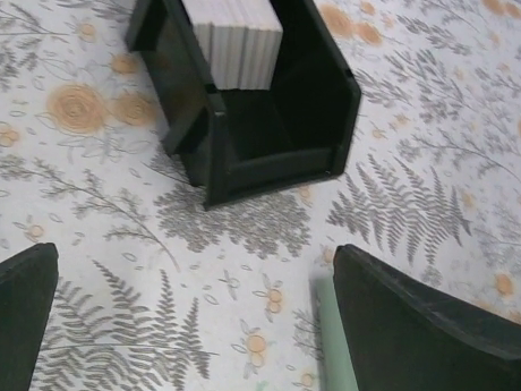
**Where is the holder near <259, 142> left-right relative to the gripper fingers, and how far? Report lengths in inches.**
right: 1.8

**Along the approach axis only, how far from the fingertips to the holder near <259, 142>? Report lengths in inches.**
7.6

